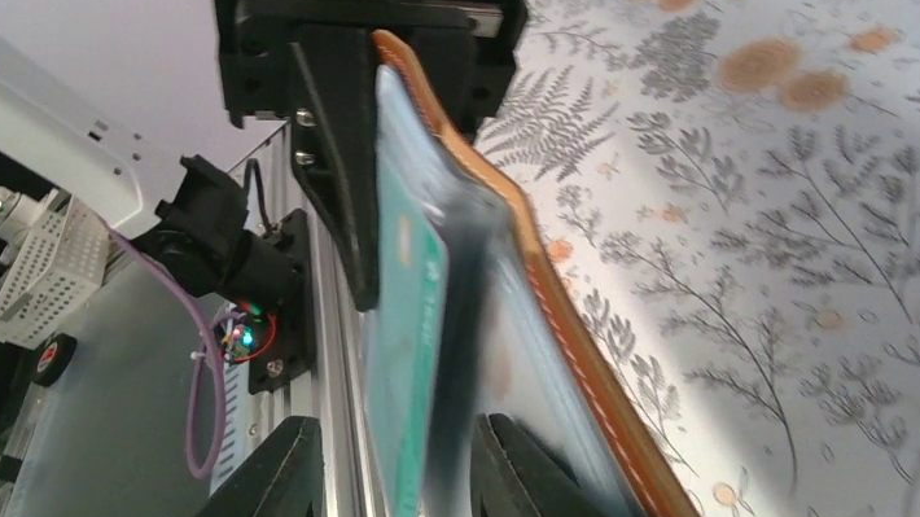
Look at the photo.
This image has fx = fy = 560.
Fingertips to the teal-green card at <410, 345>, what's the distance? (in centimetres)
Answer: 2.7cm
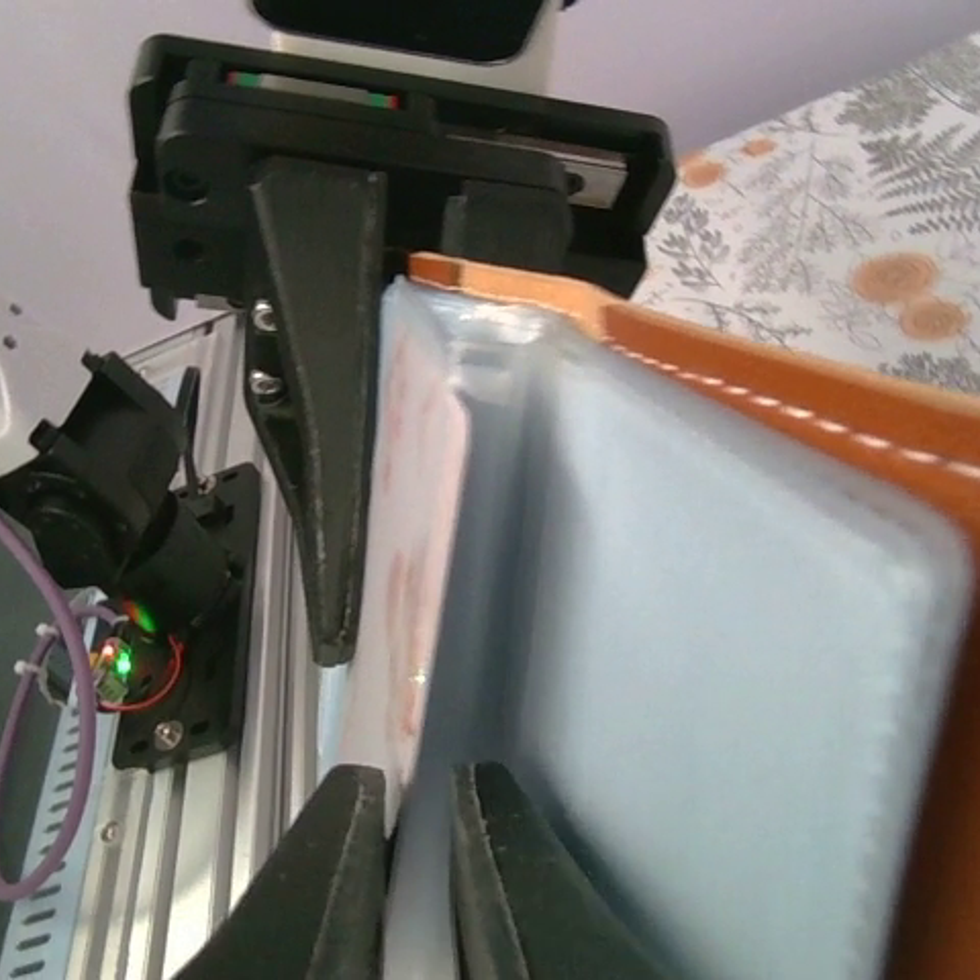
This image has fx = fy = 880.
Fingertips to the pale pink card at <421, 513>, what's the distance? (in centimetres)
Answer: 3.3cm
